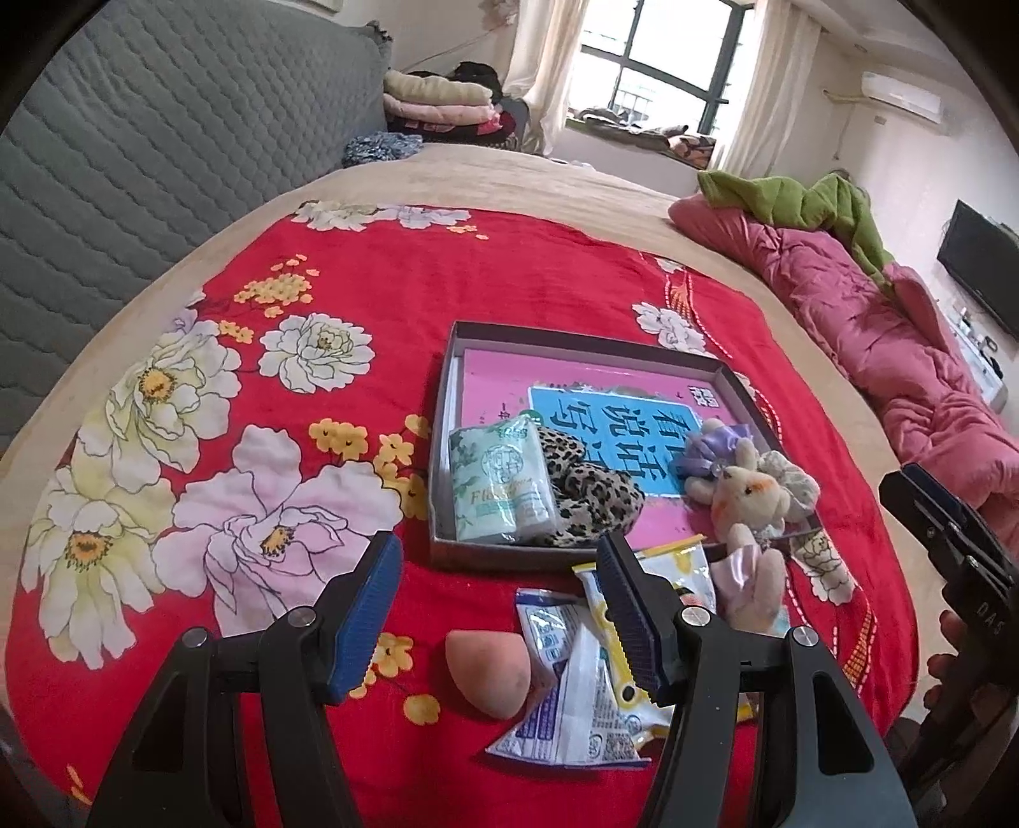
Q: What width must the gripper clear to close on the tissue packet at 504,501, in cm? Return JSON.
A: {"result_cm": 5.4}
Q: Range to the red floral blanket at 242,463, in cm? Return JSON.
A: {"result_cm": 23.0}
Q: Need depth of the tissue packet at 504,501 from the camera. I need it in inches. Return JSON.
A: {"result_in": 8.3}
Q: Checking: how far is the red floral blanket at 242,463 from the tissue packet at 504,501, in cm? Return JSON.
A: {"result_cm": 18.4}
